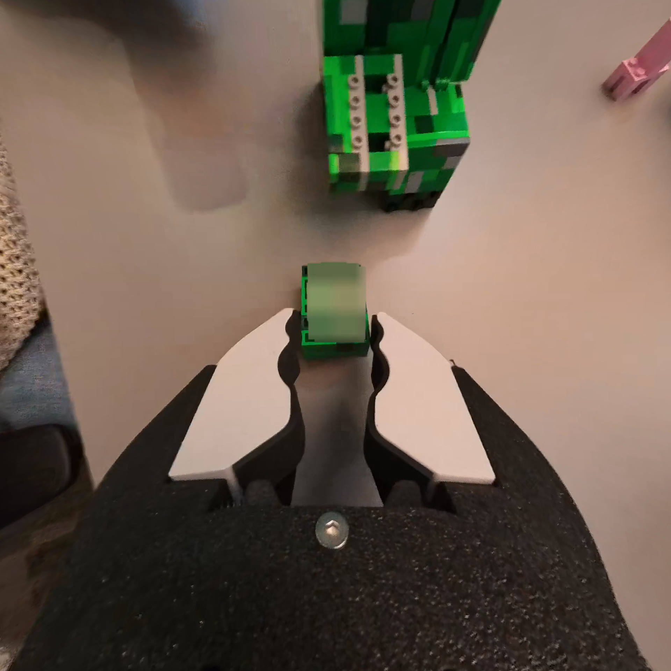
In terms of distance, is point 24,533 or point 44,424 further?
point 24,533

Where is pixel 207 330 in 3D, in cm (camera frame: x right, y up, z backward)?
(-7.4, 0.3, -16.4)

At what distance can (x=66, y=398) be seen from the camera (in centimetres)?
27.6

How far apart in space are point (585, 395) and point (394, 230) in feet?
0.47

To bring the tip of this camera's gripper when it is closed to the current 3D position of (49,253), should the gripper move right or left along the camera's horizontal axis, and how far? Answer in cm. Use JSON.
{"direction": "left", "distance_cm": 17.3}

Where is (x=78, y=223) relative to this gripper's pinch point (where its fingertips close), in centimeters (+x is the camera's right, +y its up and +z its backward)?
(-15.8, 5.9, -3.0)

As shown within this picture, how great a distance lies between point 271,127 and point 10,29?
7.79 inches

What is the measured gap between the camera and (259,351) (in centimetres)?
9.9

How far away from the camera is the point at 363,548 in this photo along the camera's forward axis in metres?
0.05

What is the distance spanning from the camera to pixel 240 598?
0.04 m

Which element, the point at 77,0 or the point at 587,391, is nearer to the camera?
the point at 587,391

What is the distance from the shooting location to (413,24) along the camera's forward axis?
11.0 cm

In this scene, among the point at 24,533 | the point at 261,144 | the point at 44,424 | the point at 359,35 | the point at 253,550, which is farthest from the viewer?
the point at 24,533

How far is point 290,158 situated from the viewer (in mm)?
181

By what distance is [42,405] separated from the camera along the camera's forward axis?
27.5cm

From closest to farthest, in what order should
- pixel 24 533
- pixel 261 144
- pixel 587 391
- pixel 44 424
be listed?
1. pixel 587 391
2. pixel 261 144
3. pixel 44 424
4. pixel 24 533

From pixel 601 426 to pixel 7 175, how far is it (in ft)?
1.36

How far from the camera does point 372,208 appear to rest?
0.18 metres

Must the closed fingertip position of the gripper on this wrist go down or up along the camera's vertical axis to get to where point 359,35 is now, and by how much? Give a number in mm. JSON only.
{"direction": "up", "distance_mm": 110}

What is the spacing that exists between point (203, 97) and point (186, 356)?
173mm

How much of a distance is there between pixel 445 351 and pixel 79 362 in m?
0.21

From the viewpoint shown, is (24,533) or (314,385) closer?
(314,385)

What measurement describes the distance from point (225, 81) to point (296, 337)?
192mm

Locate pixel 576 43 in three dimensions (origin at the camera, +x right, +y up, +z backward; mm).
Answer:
(168, 204, -196)

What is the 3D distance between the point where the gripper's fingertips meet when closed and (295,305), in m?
0.04

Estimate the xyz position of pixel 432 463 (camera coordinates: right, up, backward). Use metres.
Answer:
(0.022, -0.029, -0.064)

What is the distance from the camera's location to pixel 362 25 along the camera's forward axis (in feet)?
0.36
